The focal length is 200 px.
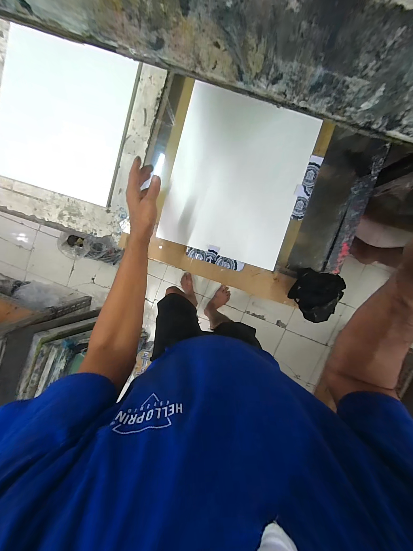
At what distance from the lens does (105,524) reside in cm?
13.4

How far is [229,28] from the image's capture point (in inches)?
3.16

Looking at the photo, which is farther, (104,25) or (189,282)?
(189,282)

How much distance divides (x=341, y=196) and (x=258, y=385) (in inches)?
19.74

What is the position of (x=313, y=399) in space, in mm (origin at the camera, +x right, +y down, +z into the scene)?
(154, 177, 287)

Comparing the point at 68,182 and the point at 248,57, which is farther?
the point at 68,182

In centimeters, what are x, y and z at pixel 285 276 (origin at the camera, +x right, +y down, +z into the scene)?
(21.1, 0.3, 53.3)

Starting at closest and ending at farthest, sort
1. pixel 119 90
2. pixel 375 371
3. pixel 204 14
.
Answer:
pixel 204 14, pixel 375 371, pixel 119 90

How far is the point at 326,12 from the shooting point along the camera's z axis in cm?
7.1

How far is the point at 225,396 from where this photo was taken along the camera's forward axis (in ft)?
0.795

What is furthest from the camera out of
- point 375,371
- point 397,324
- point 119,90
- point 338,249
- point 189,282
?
point 189,282

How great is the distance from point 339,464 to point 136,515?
0.188 metres

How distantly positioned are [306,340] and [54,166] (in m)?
1.628

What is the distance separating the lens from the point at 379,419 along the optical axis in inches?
9.88

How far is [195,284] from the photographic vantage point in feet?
4.456

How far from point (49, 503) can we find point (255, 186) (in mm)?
598

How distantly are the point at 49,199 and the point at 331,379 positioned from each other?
2.501ft

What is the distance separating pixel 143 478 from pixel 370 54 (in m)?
0.279

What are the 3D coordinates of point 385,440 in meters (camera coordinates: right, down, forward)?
(0.205, 0.190, 0.231)

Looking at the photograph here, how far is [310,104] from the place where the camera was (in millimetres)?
93

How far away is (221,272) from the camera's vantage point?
54.6cm

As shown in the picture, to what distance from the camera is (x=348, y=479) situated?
0.605ft

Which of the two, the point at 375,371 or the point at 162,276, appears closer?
the point at 375,371
